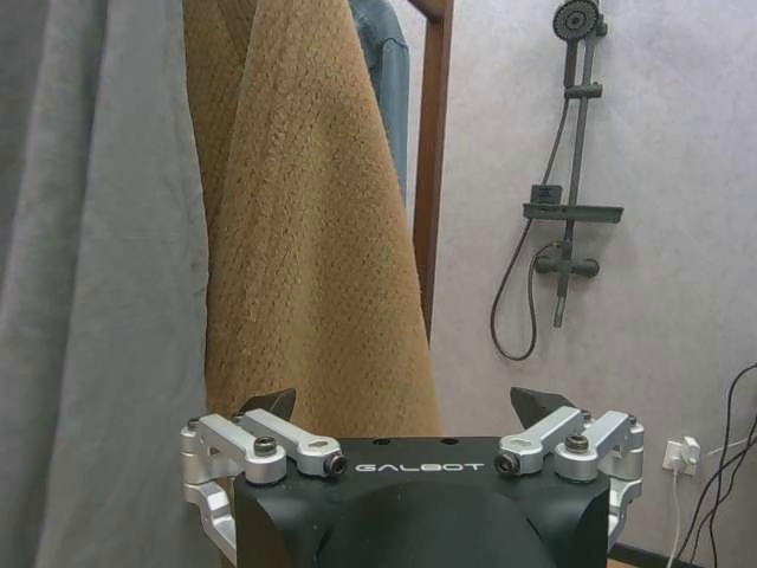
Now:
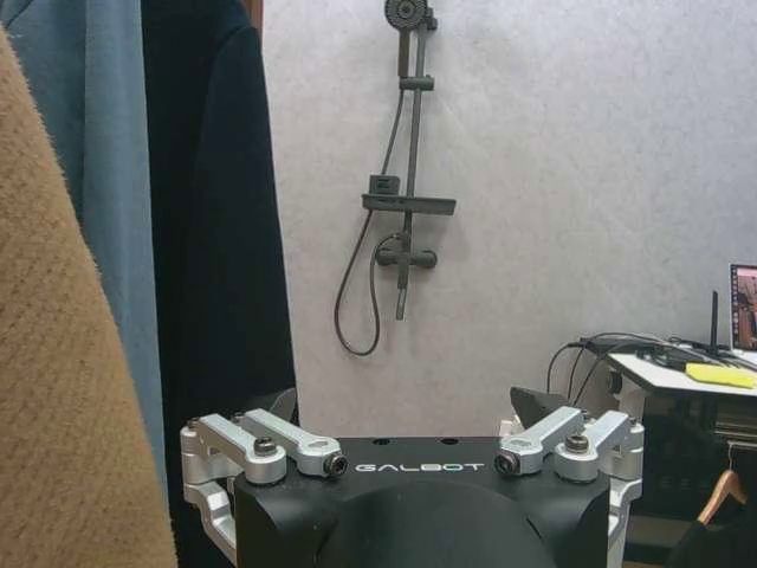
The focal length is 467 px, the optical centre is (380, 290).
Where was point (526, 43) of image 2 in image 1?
[713, 37]
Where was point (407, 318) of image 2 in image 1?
[565, 327]
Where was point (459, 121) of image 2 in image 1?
[629, 126]
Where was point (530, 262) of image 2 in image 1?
[708, 272]
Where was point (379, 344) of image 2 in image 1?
[534, 351]
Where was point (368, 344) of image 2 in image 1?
[523, 350]
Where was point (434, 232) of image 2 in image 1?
[597, 240]
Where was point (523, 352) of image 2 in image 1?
[696, 368]
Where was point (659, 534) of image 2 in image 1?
out of view
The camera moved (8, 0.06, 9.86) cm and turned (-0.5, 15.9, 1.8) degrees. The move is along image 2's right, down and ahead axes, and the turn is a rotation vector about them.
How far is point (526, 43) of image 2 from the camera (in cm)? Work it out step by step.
Match in image 1: (713, 37)
Lens distortion: small
With the camera's turn undone = (713, 37) rotated by (0.5, -15.9, -1.8) degrees = (541, 59)
Parallax in y = 59 − 43 = 16 px
Pixels from centre = 59 − 290 = -231 px
Depth = (focal length × move down − pixels from centre × move ahead) / parallax = (467 × 0.06 − (-231) × 9.86) / 16 = (28.02 − (-2277.66)) / 16 = 2305.68 / 16 = 144.1 cm
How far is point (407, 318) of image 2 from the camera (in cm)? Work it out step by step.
Match in image 1: (565, 327)
Lens distortion: small
With the camera's turn undone = (565, 327) rotated by (0.5, -15.9, -1.8) degrees = (428, 317)
Parallax in x = 428 − 407 = 21 px
Pixels from centre = 428 − 380 = 48 px
Depth = (focal length × move right − pixels from centre × move ahead) / parallax = (467 × 8 − 48 × 9.86) / 21 = (3736 − 473.28) / 21 = 3262.72 / 21 = 155.4 cm
